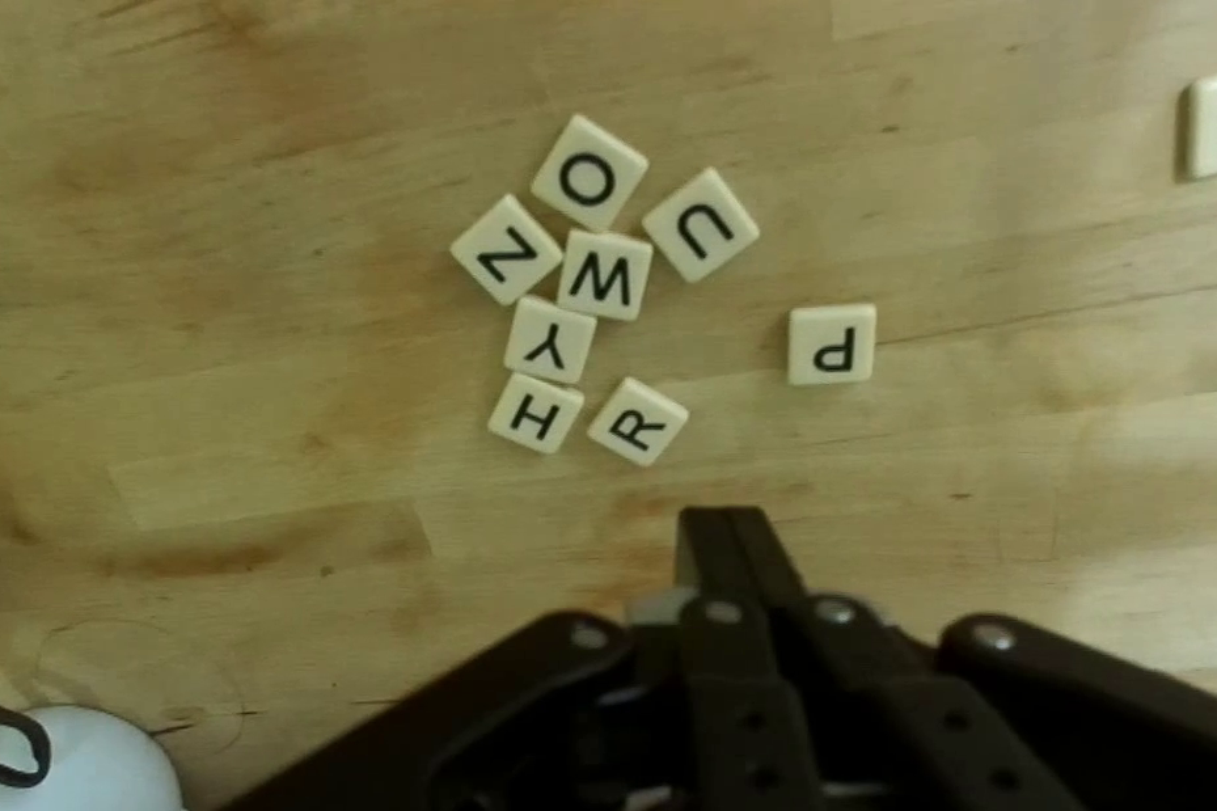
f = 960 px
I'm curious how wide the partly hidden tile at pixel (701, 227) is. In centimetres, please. 1.9 centimetres, roughly.
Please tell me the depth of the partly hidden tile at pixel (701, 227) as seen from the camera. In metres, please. Roughly 0.206 metres from the viewpoint.
